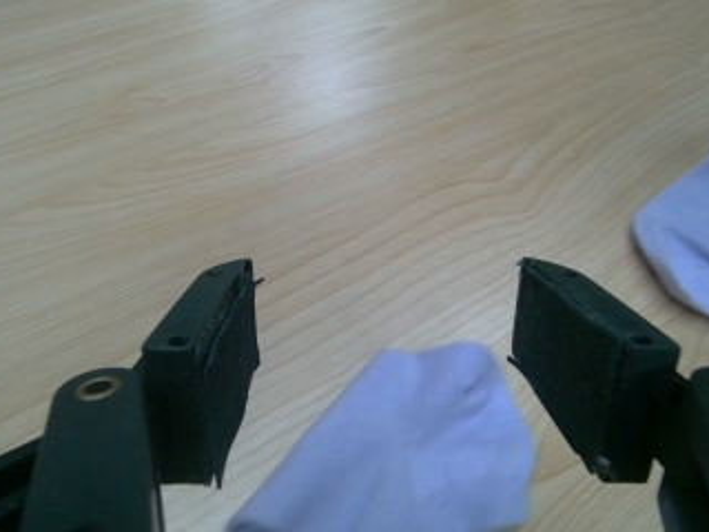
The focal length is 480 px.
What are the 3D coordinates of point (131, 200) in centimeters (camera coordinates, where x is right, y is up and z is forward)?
(-11.7, 3.4, 24.8)

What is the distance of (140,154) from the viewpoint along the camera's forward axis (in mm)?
267

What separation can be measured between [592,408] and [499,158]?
23.1 cm

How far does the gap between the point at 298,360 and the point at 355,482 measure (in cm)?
5.9

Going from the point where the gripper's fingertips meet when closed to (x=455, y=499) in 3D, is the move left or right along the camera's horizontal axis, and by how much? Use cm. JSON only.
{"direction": "right", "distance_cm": 3.0}

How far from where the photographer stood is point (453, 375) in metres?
0.188

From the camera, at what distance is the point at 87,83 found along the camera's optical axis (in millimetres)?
298

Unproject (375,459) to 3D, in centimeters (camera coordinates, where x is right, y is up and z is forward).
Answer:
(0.7, -6.9, 17.0)

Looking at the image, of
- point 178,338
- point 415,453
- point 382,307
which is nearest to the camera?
point 178,338

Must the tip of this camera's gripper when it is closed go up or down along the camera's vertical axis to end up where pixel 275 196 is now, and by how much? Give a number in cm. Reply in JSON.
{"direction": "up", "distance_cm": 4.5}

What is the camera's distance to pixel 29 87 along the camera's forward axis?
29.3 centimetres

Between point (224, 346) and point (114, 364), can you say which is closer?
point (224, 346)

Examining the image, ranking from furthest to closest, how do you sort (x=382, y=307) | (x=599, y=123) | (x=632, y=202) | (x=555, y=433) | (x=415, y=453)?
(x=599, y=123) > (x=632, y=202) > (x=382, y=307) > (x=555, y=433) > (x=415, y=453)

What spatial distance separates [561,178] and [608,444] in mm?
233

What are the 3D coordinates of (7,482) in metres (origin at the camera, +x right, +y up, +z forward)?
(-0.044, -0.027, 0.059)

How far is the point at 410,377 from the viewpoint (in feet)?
0.637

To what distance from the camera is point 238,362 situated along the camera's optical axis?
88mm

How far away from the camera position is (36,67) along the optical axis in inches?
11.94

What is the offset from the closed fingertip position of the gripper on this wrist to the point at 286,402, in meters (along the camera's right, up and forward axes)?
(-0.033, -0.048, 0.082)

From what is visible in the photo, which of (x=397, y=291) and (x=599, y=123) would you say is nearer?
(x=397, y=291)

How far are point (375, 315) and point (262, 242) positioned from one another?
2.67 inches

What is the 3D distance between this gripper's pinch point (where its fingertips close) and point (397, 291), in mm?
117

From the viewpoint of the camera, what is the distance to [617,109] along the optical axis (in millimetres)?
319

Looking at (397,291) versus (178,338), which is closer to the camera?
(178,338)

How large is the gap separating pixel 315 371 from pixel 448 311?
6.8 centimetres

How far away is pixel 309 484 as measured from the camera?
159mm

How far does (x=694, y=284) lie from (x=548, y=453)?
118 millimetres
